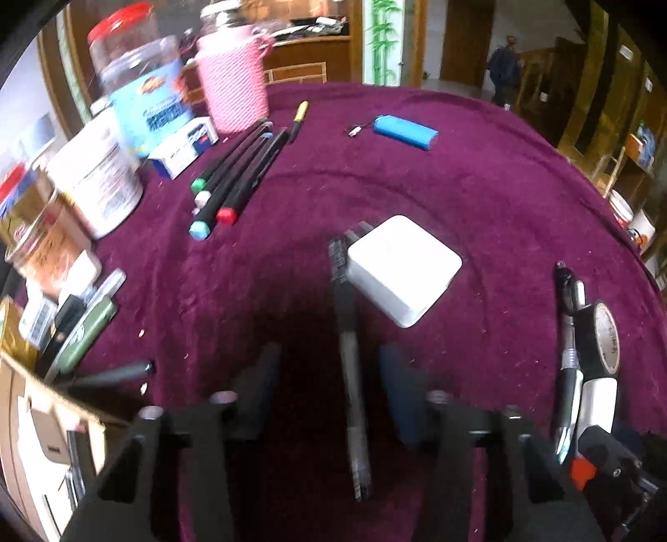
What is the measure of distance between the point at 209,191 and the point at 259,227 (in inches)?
2.51

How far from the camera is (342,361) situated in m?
0.12

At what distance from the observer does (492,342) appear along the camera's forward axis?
125 millimetres

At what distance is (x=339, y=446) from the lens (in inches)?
3.96

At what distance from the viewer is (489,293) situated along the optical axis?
0.465 ft

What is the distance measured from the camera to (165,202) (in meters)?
0.20

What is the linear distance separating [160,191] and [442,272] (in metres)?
0.27

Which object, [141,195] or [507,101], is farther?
[507,101]

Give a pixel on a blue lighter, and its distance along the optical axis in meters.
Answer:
(404, 131), 0.237 meters

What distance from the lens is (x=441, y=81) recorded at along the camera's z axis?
3116mm

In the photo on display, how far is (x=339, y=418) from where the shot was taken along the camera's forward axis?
108 mm

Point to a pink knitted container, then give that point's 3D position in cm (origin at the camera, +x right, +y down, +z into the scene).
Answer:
(234, 90), at (-11.5, -22.4, 22.4)

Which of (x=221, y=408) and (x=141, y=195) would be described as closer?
(x=221, y=408)

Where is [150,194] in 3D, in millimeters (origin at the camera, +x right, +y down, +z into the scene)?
(-199, -94, 217)

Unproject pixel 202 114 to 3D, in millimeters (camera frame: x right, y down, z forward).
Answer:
(-181, -232, 270)

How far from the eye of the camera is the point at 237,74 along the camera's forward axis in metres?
0.21

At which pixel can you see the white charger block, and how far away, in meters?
(402,269), 0.127 meters

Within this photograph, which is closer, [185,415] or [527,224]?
[185,415]

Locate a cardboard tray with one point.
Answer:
(25,396)

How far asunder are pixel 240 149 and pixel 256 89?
4.06 inches

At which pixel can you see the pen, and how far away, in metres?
[352,388], 0.111 metres

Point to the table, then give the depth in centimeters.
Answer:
(500, 200), 19.3 centimeters

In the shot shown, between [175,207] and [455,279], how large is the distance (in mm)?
237
